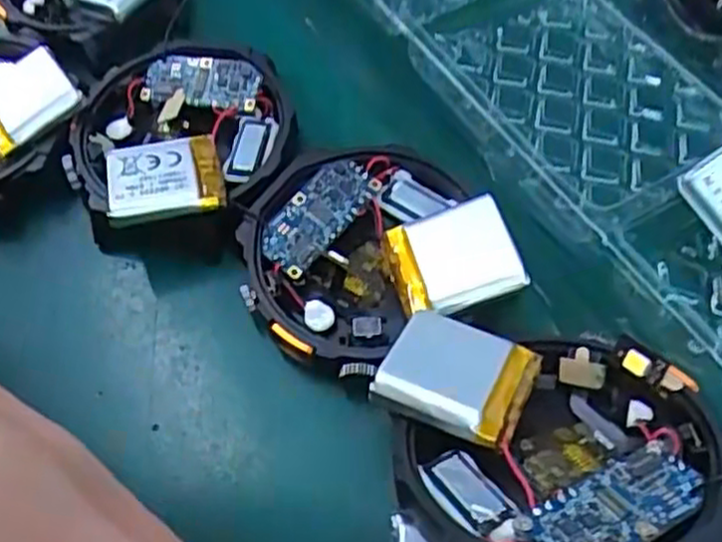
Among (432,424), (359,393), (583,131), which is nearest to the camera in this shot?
(432,424)

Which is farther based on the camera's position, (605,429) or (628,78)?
(628,78)

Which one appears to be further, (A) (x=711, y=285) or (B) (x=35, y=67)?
(B) (x=35, y=67)

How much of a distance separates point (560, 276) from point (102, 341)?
4.04 inches

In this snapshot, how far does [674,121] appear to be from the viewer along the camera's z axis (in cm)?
16.9

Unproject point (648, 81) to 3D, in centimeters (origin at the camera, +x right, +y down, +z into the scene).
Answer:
(6.6, -4.4, 17.7)

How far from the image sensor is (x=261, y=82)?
0.171m

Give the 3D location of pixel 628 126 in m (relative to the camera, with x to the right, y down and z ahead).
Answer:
(0.059, -0.032, 0.170)

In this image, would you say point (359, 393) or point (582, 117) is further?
point (582, 117)

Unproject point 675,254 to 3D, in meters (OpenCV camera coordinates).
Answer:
(0.061, -0.003, 0.149)

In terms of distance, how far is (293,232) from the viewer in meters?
0.151

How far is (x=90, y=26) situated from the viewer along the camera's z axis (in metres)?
0.184

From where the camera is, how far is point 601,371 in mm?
126

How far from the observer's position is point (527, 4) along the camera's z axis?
18.6 centimetres

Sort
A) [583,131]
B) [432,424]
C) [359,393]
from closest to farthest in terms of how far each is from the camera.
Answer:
[432,424]
[359,393]
[583,131]

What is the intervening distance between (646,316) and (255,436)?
0.301 feet

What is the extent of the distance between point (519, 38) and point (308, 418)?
0.102 meters

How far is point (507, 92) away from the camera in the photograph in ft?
0.570

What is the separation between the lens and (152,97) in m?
0.175

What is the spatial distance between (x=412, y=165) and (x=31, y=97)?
9.2 centimetres

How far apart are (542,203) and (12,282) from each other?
0.386ft

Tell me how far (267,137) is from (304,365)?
53 millimetres

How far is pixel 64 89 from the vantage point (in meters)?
0.167
